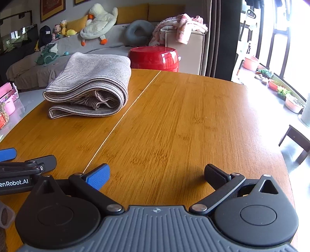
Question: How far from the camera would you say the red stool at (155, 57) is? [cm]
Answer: About 57.3 cm from the camera.

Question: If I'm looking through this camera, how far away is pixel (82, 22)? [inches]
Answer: 52.9 in, roughly.

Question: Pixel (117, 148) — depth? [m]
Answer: Roughly 0.183 m from the viewpoint.

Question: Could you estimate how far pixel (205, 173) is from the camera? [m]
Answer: Somewhere near 0.140 m.

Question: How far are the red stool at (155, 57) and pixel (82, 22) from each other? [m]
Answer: Roughly 1.722 m in a straight line.

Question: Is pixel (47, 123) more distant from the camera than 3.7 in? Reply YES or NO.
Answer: YES.

